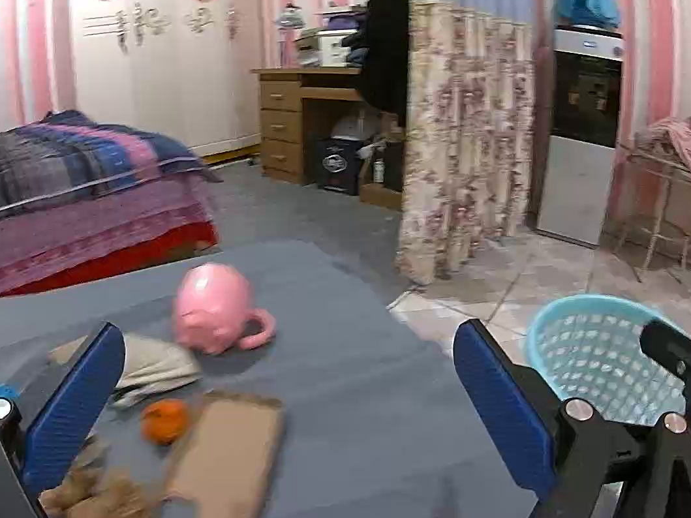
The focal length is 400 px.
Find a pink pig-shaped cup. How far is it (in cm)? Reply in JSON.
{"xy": [212, 305], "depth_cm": 38.1}
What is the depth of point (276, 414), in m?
0.313
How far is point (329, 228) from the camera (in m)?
1.937
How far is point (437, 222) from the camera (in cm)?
124.5
